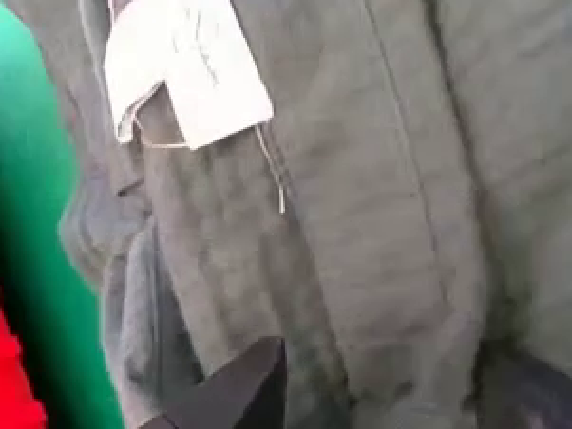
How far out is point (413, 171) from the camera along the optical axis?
104 mm

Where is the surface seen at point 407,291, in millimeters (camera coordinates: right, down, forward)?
(21, 13, 105)

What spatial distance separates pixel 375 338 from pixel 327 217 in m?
0.02

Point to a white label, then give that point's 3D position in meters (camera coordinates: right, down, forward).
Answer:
(187,35), at (-0.018, -0.033, 0.118)

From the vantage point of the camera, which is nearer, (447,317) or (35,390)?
(447,317)

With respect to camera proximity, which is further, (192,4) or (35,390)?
(35,390)

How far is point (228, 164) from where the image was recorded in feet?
0.39

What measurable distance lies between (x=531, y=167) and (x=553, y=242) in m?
0.01

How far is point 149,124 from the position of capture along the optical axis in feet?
0.41

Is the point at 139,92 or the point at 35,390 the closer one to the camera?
the point at 139,92

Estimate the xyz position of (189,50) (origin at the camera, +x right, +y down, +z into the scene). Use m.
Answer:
(-0.018, -0.030, 0.118)

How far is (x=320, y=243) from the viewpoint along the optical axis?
113 millimetres

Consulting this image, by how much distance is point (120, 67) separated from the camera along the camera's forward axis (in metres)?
0.13

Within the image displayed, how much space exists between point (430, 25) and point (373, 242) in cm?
3.8

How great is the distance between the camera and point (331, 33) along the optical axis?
107mm

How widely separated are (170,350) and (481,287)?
0.227 feet

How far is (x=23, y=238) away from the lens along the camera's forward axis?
308 millimetres

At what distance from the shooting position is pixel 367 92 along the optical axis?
106mm
